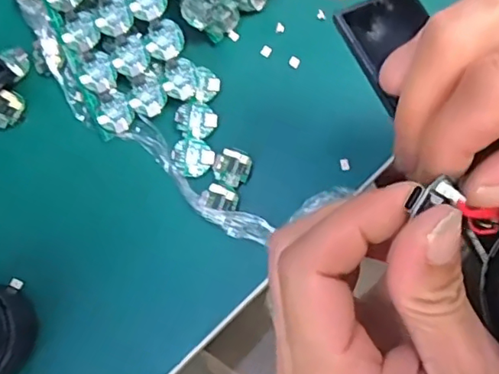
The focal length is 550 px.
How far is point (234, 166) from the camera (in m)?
0.335
